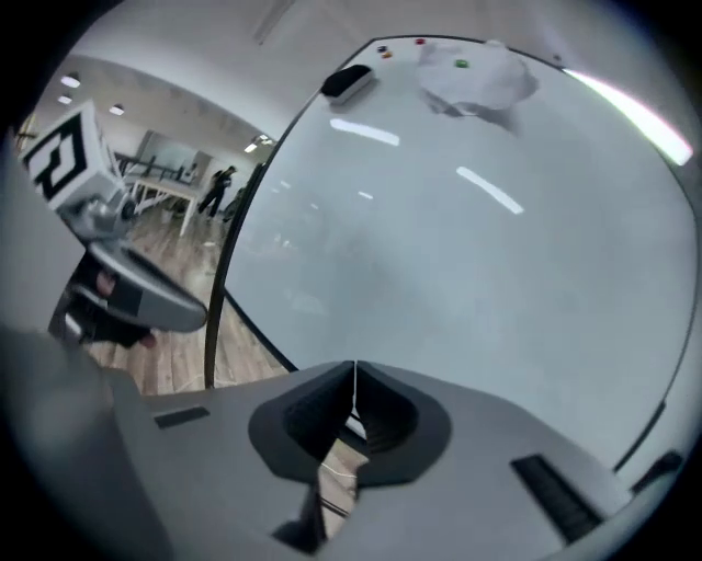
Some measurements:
Tell me the distance from the viewpoint to the spot at (364, 284). (in millimetres) Tell me briefly.
Answer:
Somewhere near 215 millimeters.
What is the distance between the camera and the spot at (270, 217)? (in millimetres) Answer in a sentence.
Answer:
The spot at (270, 217) sits about 293 millimeters away.
Say which is more distant from the camera: the spot at (324, 142) or the spot at (374, 353). Answer in a sentence.
Answer:
The spot at (324, 142), it's more distant.
What distance is the spot at (478, 210) from the camera at? (in millimetres) Tell me briefly.
Answer:
Roughly 161 millimeters from the viewpoint.
Looking at this photo, what's the depth of the spot at (236, 356)? (in millimetres) Tell me briefly.
Answer:
Approximately 1051 millimeters.
please estimate depth for the spot at (378, 203)
(in millimetres) Tell me briefly.
Answer:
Roughly 210 millimeters.
